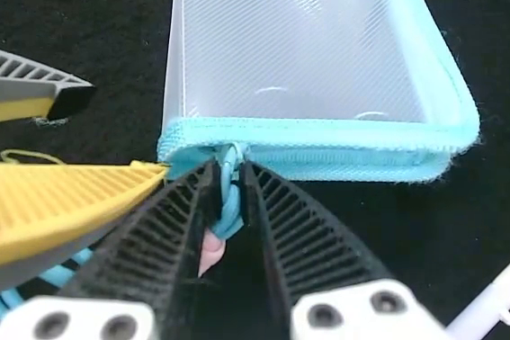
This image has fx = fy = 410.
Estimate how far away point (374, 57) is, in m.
0.226
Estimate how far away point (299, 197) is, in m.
0.111
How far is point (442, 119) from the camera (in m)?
0.196
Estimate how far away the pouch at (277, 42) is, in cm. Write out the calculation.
Actual size ≈ 14.9 cm
Endpoints: (169, 41), (447, 46)
Apparent size = √((447 − 169)² + (46 − 41)²) = 278 px
Depth = focal length × actual size / apparent size = 410 × 14.9 / 278 = 22.0 cm
